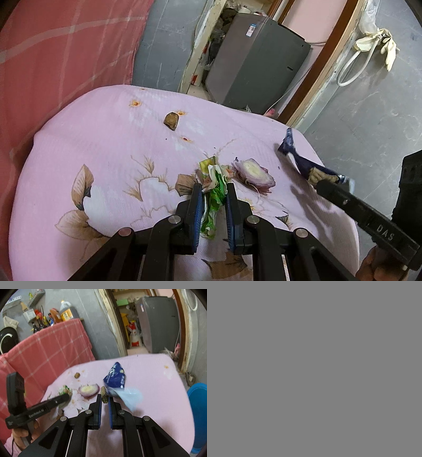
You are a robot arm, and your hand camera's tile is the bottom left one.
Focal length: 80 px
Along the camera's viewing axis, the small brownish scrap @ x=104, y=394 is 11.1 cm out.
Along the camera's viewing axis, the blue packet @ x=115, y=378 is 15.1 cm out.
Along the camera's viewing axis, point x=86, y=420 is 6.5 cm out.
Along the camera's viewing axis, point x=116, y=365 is 18.5 cm out.
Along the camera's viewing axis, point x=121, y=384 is 14.8 cm out.
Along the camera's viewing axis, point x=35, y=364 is 24.7 cm out.
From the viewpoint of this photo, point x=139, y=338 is 132.8 cm away.
